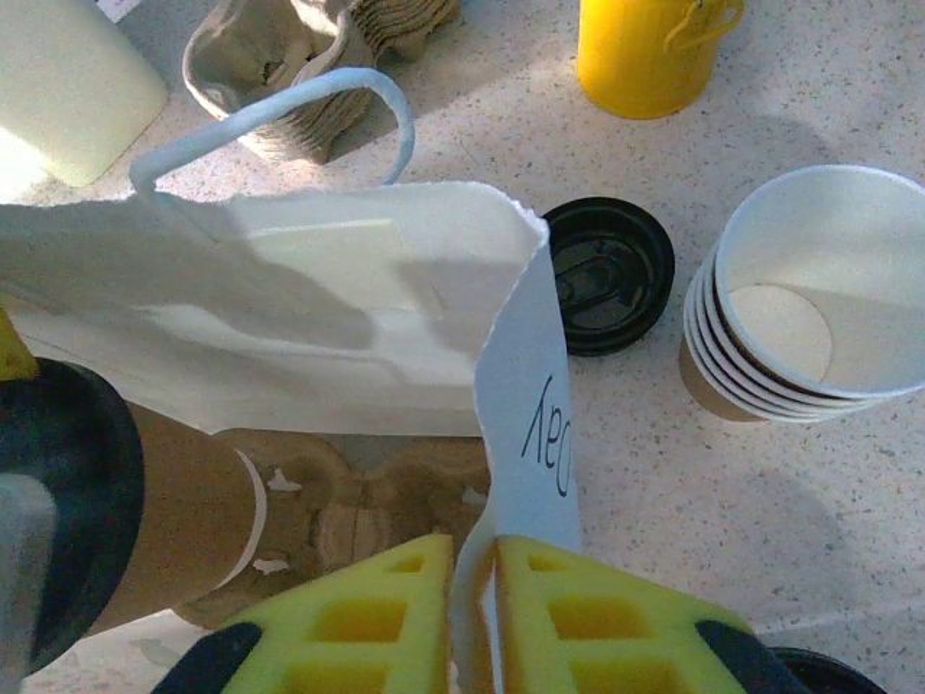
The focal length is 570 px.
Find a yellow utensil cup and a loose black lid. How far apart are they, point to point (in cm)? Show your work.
Yellow utensil cup: pixel (651, 49), depth ~ 32.5 cm
Loose black lid: pixel (607, 276), depth ~ 33.1 cm
Difference in the image plane ~ 13.3 cm
Depth difference = 33.1 - 32.5 = 0.6 cm
Total distance = sqrt(difference in the image plane**2 + depth difference**2) = sqrt(13.3**2 + 0.6**2) = 13.3 cm
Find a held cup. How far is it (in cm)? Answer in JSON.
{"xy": [175, 506], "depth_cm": 17.9}
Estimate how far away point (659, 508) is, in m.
0.32
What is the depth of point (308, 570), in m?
0.31
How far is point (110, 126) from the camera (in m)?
0.44
